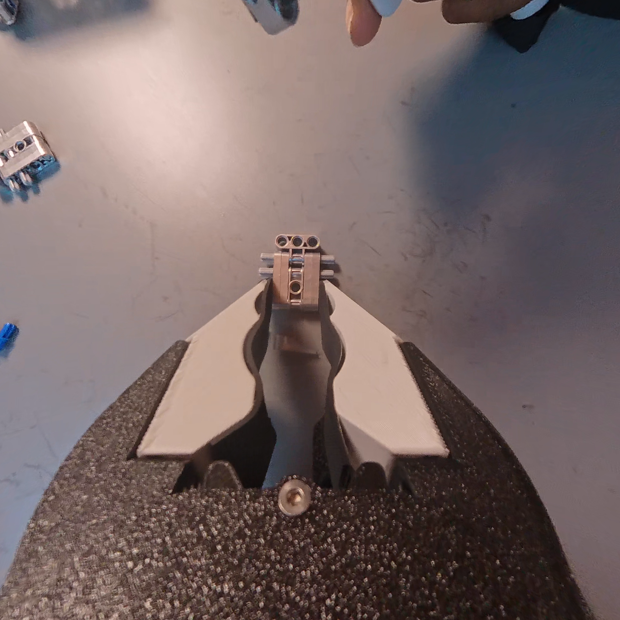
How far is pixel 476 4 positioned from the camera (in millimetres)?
135

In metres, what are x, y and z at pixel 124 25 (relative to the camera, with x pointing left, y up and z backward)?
(0.114, 0.175, -0.176)

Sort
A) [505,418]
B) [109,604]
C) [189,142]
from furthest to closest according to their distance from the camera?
[189,142] → [505,418] → [109,604]

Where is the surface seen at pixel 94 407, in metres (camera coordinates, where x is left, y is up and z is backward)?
(0.119, -0.054, -0.152)

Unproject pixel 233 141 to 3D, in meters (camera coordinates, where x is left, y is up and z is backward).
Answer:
(0.045, 0.097, -0.167)

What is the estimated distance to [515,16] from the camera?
0.154m

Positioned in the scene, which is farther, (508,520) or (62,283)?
(62,283)

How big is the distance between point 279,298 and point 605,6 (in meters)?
0.235

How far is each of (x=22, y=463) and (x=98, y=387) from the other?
58 mm

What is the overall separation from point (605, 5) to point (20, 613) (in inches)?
12.32

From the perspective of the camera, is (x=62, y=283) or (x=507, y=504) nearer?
(x=507, y=504)

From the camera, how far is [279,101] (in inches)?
6.64

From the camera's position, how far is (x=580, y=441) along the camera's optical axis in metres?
0.145

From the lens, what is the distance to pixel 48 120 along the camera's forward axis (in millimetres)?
171

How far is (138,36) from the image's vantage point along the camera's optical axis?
0.175m

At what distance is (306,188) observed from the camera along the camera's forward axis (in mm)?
163

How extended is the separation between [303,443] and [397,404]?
9.0cm

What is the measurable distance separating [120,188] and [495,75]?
0.222 meters

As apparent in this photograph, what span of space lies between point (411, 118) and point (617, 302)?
14.3cm

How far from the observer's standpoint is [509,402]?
14.8 cm

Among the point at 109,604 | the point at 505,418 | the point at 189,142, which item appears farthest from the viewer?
the point at 189,142

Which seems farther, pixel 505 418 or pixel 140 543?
pixel 505 418

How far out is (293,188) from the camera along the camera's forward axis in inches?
6.42
